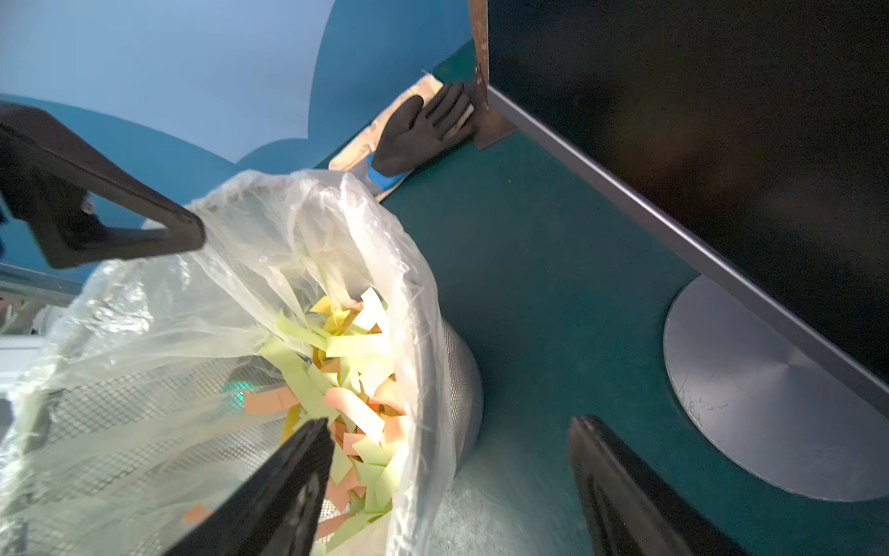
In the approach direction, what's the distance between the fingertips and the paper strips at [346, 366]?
Looks like 18.7 cm.
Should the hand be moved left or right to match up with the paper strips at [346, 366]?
left
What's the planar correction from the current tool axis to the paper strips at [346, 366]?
It's 10.8 cm left and 15.5 cm down in the gripper's frame.
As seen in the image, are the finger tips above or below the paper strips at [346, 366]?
The finger tips appear below the paper strips at [346, 366] in the image.
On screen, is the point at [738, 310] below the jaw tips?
No.
